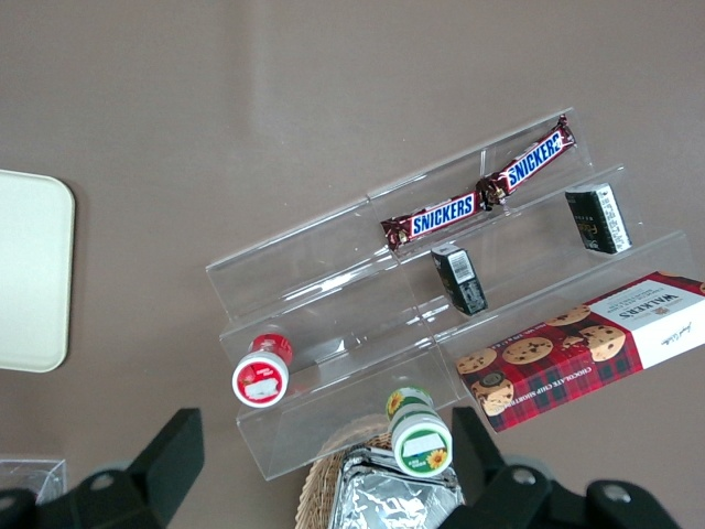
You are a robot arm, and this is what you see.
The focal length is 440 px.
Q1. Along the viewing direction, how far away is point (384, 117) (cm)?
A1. It's roughly 55.5 cm from the lens.

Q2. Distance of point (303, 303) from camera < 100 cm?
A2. yes

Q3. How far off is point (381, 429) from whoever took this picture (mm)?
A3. I'd say 509 mm.

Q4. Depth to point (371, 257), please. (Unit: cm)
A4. I'd estimate 57.3 cm.

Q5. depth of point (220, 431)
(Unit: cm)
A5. Approximately 59.7 cm.

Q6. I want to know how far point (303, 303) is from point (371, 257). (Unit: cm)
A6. 10.8 cm

